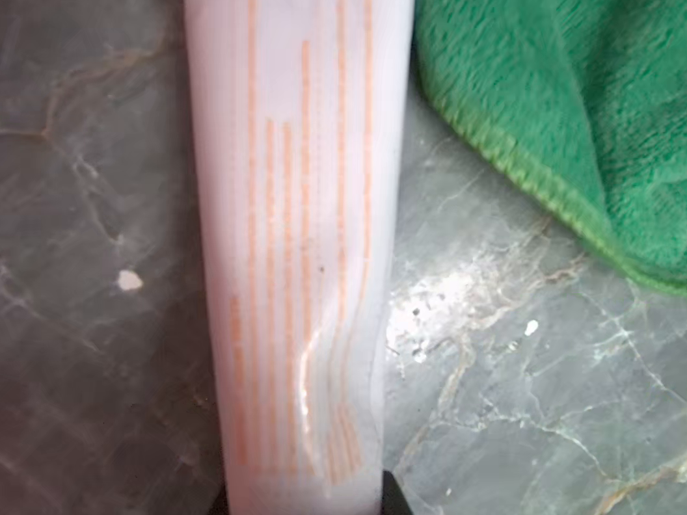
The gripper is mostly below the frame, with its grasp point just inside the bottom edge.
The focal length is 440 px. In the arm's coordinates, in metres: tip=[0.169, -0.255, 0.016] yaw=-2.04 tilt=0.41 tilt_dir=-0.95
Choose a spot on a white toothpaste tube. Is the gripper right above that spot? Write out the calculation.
White toothpaste tube: at (296, 199)
Spot straight below the gripper: (308, 496)
Offset right in the picture ~ -0.004 m
Offset up in the picture ~ 0.061 m
Picture right, in the arm's axes = (cos(yaw), sin(yaw)) = (cos(-2.04), sin(-2.04)) = (-0.452, -0.892)
Picture up, in the arm's axes = (-sin(yaw), cos(yaw)) = (0.892, -0.452)
Move = offset right * picture right + offset up * picture up = -0.004 * (-0.452, -0.892) + 0.061 * (0.892, -0.452) = (0.056, -0.024) m
Goal = tip + move = (0.169, -0.255) + (0.056, -0.024) = (0.225, -0.279) m
Length of the move = sqrt(0.056**2 + (-0.024)**2) = 0.061 m
Lined up (within 0.02 m)? 0.061 >= 0.02, so no
